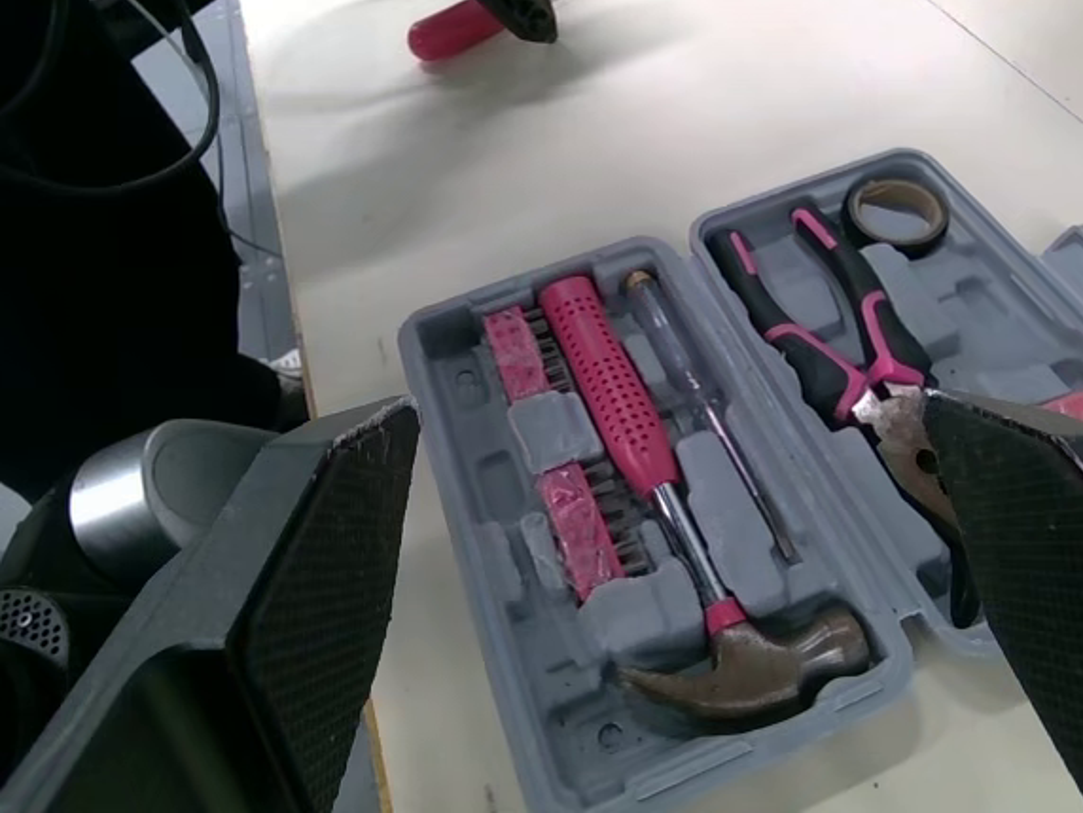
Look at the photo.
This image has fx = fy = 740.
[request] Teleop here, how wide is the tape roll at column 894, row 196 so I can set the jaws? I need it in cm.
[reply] approx. 4.3 centimeters
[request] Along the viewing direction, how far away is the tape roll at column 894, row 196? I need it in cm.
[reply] approx. 33.0 centimeters
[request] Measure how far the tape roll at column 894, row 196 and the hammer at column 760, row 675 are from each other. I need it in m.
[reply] approx. 0.218 meters
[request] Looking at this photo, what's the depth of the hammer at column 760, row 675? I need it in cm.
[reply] approx. 21.6 centimeters
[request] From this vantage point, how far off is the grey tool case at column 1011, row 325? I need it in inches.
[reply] approx. 11.3 inches
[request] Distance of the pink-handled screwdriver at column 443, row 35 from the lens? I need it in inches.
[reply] approx. 16.9 inches
